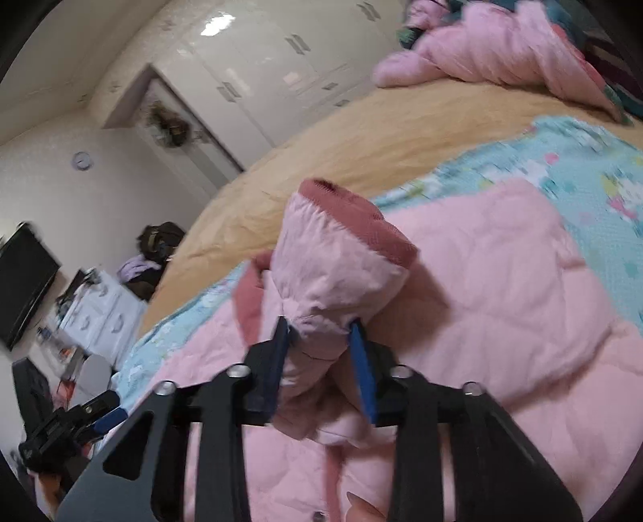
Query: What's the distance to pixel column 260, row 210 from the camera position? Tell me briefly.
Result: Depth: 0.704 metres.
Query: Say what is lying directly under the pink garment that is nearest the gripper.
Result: A light blue patterned cloth
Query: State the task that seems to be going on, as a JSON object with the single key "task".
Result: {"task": "folding a pink jacket on a bed"}
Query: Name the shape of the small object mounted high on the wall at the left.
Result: Round
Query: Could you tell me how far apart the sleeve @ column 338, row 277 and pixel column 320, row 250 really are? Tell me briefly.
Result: Just about 0.018 metres.
